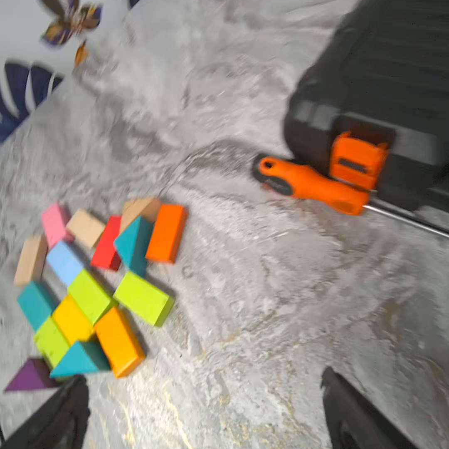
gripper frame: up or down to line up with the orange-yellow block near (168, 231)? Down.
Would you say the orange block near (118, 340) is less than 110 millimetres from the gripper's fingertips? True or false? False.
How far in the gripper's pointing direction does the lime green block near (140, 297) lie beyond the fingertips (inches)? 6.4 inches.
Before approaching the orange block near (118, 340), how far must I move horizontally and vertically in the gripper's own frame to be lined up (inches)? 3.5 inches left, 4.8 inches down.
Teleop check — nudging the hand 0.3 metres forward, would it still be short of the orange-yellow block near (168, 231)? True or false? False.
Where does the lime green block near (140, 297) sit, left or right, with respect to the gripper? Left.
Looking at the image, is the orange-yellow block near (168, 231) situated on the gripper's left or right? Left.
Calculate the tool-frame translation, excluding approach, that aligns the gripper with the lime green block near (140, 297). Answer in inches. 2.7 inches left, 3.7 inches down.
